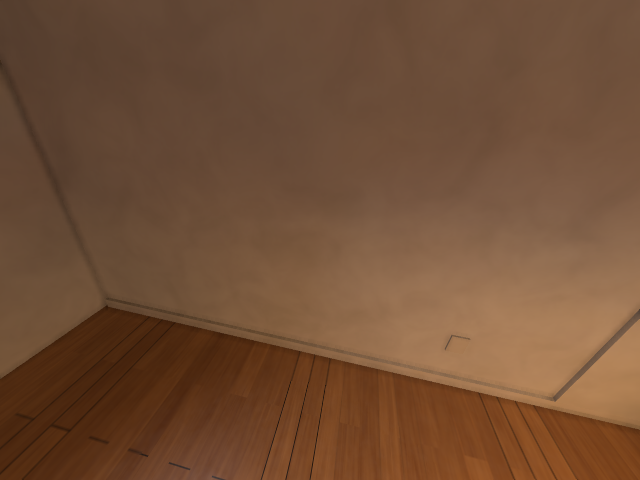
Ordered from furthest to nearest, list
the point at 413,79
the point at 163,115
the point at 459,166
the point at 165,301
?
1. the point at 165,301
2. the point at 163,115
3. the point at 459,166
4. the point at 413,79

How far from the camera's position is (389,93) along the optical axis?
1070 millimetres

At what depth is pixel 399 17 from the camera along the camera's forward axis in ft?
3.116

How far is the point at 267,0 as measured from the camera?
100.3 centimetres

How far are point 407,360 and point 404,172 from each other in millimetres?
1457

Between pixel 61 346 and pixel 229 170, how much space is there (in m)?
1.983

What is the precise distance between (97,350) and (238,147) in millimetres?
1950

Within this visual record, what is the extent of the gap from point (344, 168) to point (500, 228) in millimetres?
903

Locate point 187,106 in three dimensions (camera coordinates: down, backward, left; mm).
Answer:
(-732, -1264, 727)

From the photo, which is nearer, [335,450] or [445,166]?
[445,166]

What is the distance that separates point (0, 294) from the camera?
1.500 m

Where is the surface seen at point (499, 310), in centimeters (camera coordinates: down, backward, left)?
(44.9, -146.7, -114.3)

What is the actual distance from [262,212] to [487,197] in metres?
1.263

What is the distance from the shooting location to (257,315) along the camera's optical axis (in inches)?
74.93

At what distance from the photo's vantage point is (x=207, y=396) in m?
1.586

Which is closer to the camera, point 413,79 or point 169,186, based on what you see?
point 413,79

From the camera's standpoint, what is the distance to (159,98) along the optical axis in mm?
1273

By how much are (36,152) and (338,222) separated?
208.9 cm

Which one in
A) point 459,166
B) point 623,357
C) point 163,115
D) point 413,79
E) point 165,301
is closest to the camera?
point 413,79

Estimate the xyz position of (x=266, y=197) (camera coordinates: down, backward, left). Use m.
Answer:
(-0.262, -1.418, 0.329)

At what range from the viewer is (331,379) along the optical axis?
1.767 metres

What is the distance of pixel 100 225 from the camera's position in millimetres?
1780
